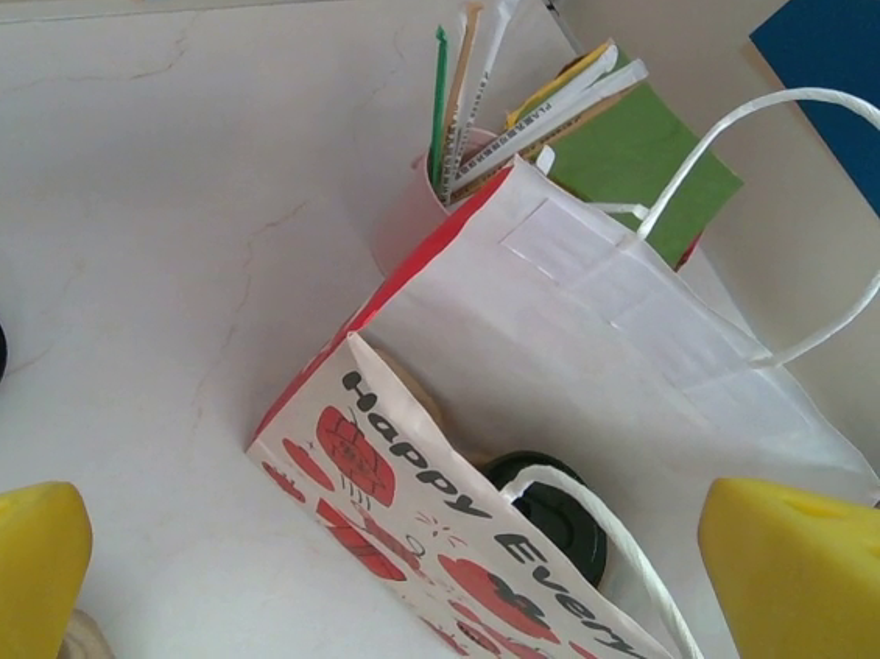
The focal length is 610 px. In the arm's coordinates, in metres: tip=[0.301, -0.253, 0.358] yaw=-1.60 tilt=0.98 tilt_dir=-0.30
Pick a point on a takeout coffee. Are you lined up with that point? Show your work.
Takeout coffee: pixel (556, 516)
Where the gripper would land, going straight down: (194, 582)
Error right in the image: about 0.181 m
Error up in the image: about 0.030 m
Image right, in the arm's axes = (cos(yaw), sin(yaw)) = (cos(-1.60), sin(-1.60)) = (-0.029, -1.000)
Image up, in the arm's axes = (-sin(yaw), cos(yaw)) = (1.000, -0.029)
Move = error right * image right + error up * image up = 0.181 * (-0.029, -1.000) + 0.030 * (1.000, -0.029) = (0.025, -0.182) m
Target = tip + move = (0.301, -0.253) + (0.025, -0.182) = (0.326, -0.435) m
Distance to move = sqrt(0.025^2 + (-0.182)^2) = 0.184 m
Lined up (within 0.02 m)? 0.184 >= 0.02, so no
